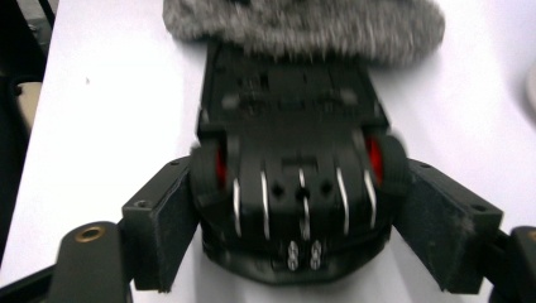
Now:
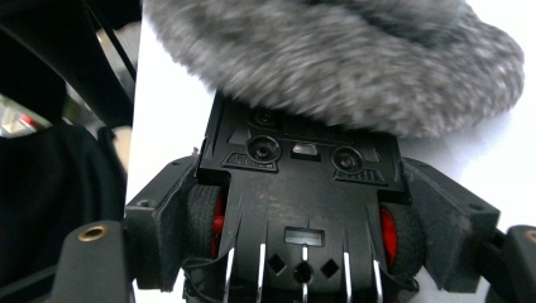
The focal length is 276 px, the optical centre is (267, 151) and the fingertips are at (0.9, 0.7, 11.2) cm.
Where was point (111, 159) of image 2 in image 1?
[14, 117]
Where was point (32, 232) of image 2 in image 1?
out of view
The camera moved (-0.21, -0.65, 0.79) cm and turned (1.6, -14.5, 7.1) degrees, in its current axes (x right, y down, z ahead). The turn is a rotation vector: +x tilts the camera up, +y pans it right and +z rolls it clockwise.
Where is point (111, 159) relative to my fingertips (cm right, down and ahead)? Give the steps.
Same point in image 1: (14, 117)
Lens distortion: small
Without the rotation = (14, 117) rotated by (-1.6, 14.5, -7.1) degrees = (119, 152)
Shift in x = 119 - 111 = 8 px, too small to triangulate
Depth by eye ≈ 28.0 cm
Right of the camera = (x - centre x) * depth / focal length = (111 - 267) * 28.0 / 276 = -15.8 cm
Down from the camera = (y - centre y) * depth / focal length = (159 - 151) * 28.0 / 276 = 0.8 cm
Offset = (right, down, depth) - fingertips = (-15.8, 0.8, 28.0) - (0.9, 0.7, 11.2) = (-16.7, 0.1, 16.8) cm
Would closing now pinch that exact spot? no
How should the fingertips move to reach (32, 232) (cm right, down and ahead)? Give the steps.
Same point in image 1: out of view, so can't triangulate
Depth by eye ≈ 20.6 cm
Right of the camera ≈ -17.8 cm
Down from the camera ≈ 6.2 cm
Offset = (right, down, depth) - fingertips = (-17.8, 6.2, 20.6) - (0.9, 0.7, 11.2) = (-18.7, 5.5, 9.4) cm
Would closing now pinch that exact spot? no
